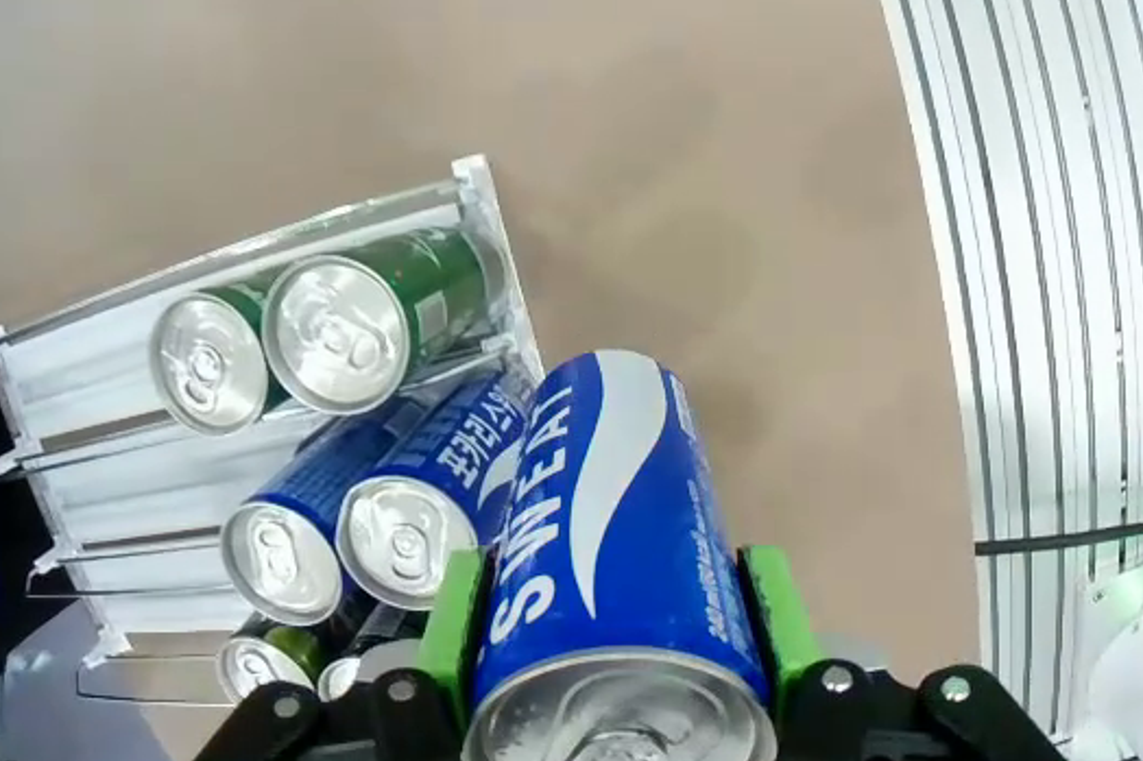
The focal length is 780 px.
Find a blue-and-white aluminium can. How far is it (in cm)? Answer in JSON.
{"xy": [620, 722], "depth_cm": 10.8}
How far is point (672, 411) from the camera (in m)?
0.18
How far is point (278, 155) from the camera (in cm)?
36.9
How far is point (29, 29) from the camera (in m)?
0.36
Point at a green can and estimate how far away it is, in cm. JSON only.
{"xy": [363, 315], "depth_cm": 23.9}
